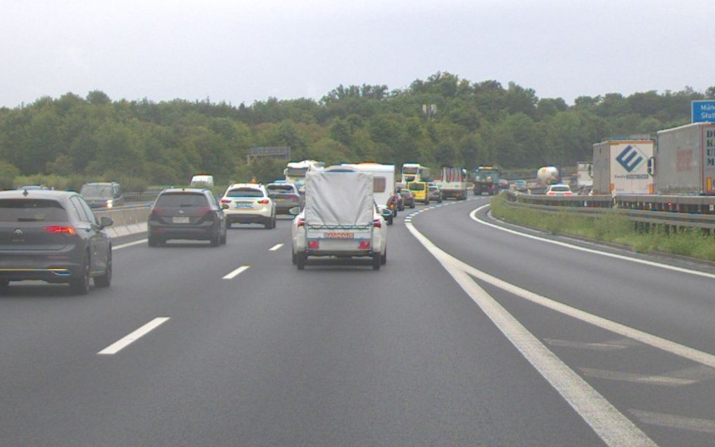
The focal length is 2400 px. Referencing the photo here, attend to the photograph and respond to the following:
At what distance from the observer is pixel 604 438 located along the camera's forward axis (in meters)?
14.6

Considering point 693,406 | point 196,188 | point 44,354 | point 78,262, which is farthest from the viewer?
point 196,188

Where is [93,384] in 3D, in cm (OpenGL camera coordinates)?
(-199, -121, -1806)

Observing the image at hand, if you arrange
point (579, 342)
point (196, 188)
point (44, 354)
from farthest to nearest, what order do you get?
1. point (196, 188)
2. point (579, 342)
3. point (44, 354)

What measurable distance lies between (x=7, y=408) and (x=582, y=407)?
3.94 meters

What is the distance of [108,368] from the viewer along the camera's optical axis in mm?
19730

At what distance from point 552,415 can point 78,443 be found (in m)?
3.38

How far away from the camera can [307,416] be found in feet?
52.1

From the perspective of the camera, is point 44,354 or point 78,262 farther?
point 78,262

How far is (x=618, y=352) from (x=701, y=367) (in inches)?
73.6

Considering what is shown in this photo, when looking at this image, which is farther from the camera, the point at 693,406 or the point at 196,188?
the point at 196,188

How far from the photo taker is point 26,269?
3212 centimetres

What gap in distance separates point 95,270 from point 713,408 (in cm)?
1693

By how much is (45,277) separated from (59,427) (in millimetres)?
17346

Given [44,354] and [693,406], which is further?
[44,354]

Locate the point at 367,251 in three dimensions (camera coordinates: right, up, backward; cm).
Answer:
(18, -50, -4382)

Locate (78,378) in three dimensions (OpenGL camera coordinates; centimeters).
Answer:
(-220, -121, -1891)

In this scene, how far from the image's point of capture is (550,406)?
649 inches

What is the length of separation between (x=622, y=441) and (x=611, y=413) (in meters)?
1.65

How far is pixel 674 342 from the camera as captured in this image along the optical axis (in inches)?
918

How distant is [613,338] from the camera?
953 inches

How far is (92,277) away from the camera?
106 ft

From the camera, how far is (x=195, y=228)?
59.0m
